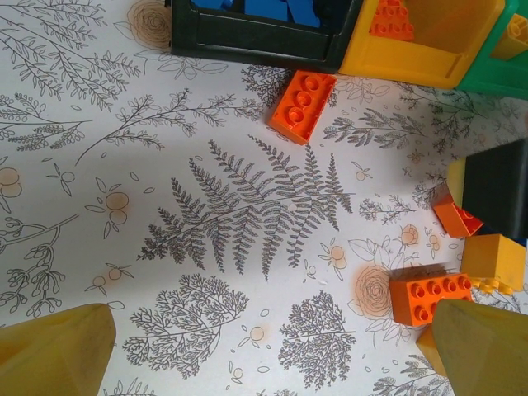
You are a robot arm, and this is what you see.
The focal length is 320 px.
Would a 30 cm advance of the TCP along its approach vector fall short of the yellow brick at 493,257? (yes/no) No.
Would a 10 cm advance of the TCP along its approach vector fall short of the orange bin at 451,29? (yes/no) Yes.
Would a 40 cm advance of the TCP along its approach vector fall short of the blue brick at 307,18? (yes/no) No.
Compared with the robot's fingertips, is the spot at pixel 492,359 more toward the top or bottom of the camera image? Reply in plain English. The spot at pixel 492,359 is nearer the bottom of the camera image than the robot's fingertips.
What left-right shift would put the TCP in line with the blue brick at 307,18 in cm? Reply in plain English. To line the gripper up with the blue brick at 307,18, it needs to move 2.7 cm right.
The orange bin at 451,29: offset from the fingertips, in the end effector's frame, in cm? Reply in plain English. The TCP reaches the orange bin at 451,29 after a tool-frame translation of 15.6 cm right, 8.3 cm up and 24.1 cm forward.
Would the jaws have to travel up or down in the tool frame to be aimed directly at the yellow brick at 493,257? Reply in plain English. To aim directly at the yellow brick at 493,257, the end effector must shift, in its own frame, down.
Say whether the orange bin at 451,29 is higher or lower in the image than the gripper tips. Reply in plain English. The orange bin at 451,29 is higher in the image.
